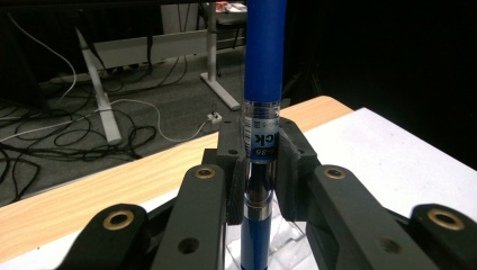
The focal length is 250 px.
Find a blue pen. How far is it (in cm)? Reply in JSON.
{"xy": [260, 30], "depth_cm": 8.5}
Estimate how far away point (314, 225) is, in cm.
7.9
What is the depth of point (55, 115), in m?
1.447
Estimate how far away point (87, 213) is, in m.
0.321
